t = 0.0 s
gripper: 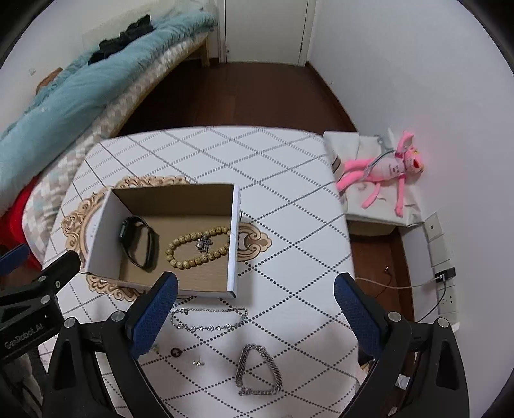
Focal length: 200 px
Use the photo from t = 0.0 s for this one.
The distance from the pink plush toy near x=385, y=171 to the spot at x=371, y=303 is 708 mm.
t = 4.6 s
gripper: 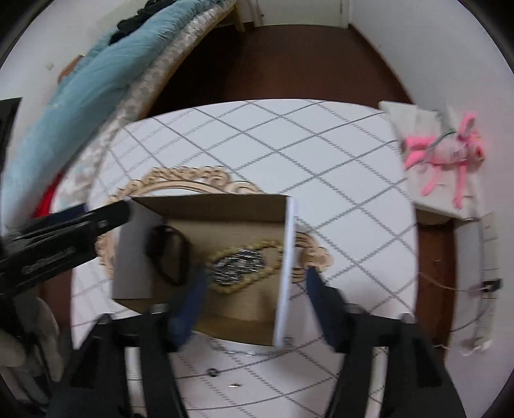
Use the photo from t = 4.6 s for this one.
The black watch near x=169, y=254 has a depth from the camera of 233 mm.
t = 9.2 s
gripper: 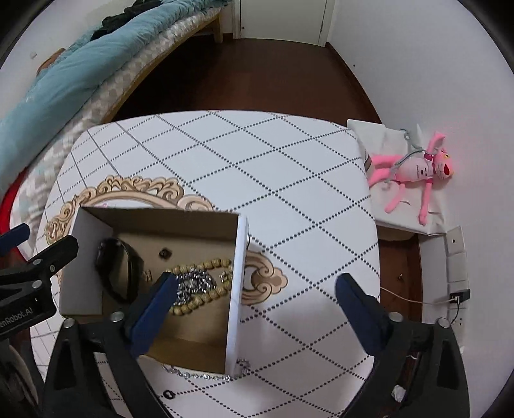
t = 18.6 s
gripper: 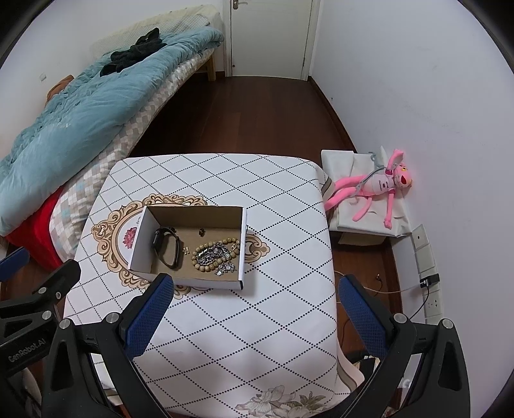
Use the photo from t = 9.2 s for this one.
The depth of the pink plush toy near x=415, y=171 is 478 mm.
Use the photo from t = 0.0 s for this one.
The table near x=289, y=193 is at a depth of 304 mm.
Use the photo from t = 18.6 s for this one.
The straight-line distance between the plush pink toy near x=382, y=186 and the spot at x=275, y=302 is 657 mm.
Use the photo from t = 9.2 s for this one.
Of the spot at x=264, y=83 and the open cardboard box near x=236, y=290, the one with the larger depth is the spot at x=264, y=83.
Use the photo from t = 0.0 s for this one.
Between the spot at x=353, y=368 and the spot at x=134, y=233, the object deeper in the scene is the spot at x=134, y=233.
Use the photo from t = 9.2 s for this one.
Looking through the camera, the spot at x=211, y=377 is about 154 mm away.
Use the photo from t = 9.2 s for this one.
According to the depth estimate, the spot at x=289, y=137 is 264 mm from the camera.
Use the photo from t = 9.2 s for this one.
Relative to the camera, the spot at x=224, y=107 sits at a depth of 920 mm.
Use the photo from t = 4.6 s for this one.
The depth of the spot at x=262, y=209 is 188 mm.
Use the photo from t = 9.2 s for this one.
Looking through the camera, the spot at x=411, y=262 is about 596 mm away.
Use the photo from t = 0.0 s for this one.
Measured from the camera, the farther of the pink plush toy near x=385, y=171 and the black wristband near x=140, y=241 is the pink plush toy.
